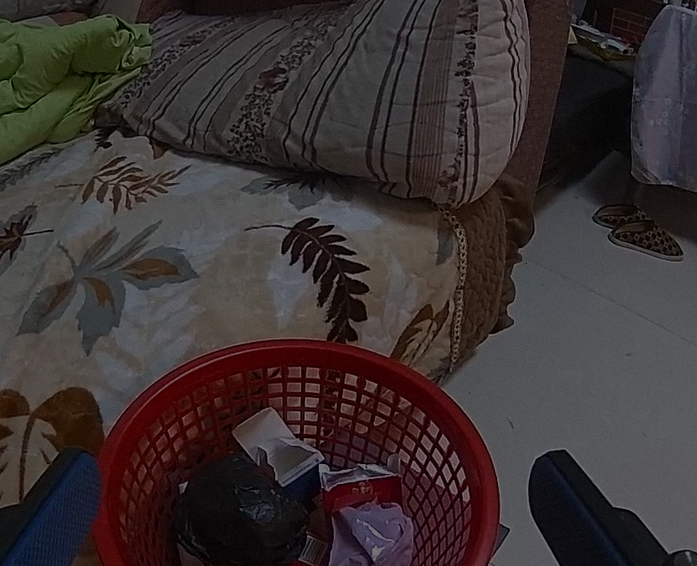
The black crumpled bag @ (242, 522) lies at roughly 0.25 metres from the camera.
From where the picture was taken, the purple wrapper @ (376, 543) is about 0.25 metres away.
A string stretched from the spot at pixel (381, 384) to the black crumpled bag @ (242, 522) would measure 0.12 metres.
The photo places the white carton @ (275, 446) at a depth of 0.33 metres.
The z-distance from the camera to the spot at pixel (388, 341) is 0.45 metres.
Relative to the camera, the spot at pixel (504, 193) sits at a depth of 0.57 metres.
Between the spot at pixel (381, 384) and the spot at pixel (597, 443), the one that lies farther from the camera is the spot at pixel (597, 443).
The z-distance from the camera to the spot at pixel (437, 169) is 0.46 metres.
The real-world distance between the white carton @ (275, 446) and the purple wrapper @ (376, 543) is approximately 0.11 metres.
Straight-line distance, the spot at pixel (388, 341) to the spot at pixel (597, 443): 0.58 metres.
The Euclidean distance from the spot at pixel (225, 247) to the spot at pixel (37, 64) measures 0.49 metres.
